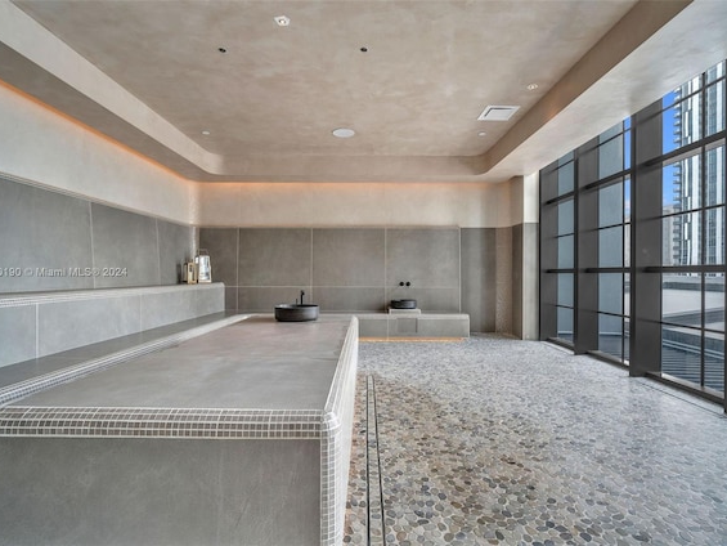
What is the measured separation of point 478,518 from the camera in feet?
6.08

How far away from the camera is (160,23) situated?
127 inches

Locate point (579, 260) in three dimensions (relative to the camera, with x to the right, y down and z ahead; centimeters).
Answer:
(310, -17, 553)

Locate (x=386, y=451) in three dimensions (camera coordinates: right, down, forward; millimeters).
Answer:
(155, 1167, 2563)

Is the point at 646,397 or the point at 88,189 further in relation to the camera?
the point at 88,189

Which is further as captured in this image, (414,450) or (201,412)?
(414,450)

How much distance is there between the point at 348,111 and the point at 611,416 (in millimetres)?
4266

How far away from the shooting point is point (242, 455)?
1.24m

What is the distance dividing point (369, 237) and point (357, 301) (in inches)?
48.0

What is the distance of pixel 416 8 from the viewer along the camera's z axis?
2.95 m

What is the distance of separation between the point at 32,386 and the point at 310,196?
5472 millimetres

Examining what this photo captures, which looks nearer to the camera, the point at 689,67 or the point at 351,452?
the point at 351,452

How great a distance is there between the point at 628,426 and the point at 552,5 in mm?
3226

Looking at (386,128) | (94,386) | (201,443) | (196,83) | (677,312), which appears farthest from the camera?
(677,312)

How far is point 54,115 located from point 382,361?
453 cm

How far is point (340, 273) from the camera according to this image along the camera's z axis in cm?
730

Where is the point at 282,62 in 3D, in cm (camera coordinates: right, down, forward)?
(-77, -201, 377)

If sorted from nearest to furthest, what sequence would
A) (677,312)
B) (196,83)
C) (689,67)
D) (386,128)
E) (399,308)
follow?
(689,67), (196,83), (386,128), (399,308), (677,312)

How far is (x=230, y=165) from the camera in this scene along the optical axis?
6.75 meters

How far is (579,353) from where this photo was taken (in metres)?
5.56

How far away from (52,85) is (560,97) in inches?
191

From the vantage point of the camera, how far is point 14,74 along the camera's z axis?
3.31 metres

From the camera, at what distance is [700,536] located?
1.70 m
